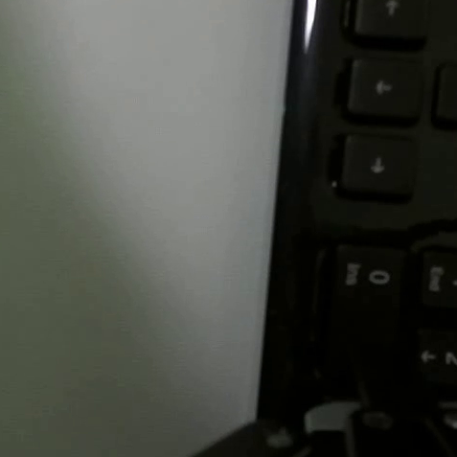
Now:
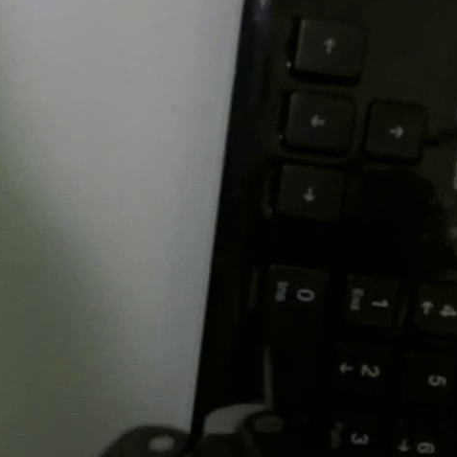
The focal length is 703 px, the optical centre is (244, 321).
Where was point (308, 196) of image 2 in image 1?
[377, 168]
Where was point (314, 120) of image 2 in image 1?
[379, 86]
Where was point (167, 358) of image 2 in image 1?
[225, 359]
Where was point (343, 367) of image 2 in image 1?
[425, 356]
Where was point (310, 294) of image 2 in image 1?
[385, 276]
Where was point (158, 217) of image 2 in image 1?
[211, 205]
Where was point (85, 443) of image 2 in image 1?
out of view
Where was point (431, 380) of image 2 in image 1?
out of view
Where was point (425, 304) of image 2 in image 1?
out of view
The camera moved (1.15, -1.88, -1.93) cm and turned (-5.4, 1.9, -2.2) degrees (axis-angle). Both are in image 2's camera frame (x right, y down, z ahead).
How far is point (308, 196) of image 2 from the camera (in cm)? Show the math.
Match in image 1: (377, 168)
Lens distortion: small
Without the rotation = (377, 168) rotated by (5.4, -1.9, 2.2) degrees = (363, 103)
Shift in y = 103 − 196 = -93 px
Pixels from centre = 103 − 321 = -218 px
Depth = (focal length × move down − pixels from centre × move ahead) ÷ shift = (703 × (-1.88) − (-218) × (-1.93)) ÷ (-93) = (-1321.64 − 420.74) ÷ (-93) = -1742.38 ÷ (-93) = 18.7 cm
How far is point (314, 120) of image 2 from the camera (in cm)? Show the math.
Match in image 1: (379, 86)
Lens distortion: small
Without the rotation = (379, 86) rotated by (5.4, -1.9, 2.2) degrees = (370, 17)
Shift in y = 17 − 120 = -103 px
Pixels from centre = 17 − 321 = -304 px
Depth = (focal length × move down − pixels from centre × move ahead) ÷ shift = (703 × (-1.88) − (-304) × (-1.93)) ÷ (-103) = (-1321.64 − 586.72) ÷ (-103) = -1908.36 ÷ (-103) = 18.5 cm
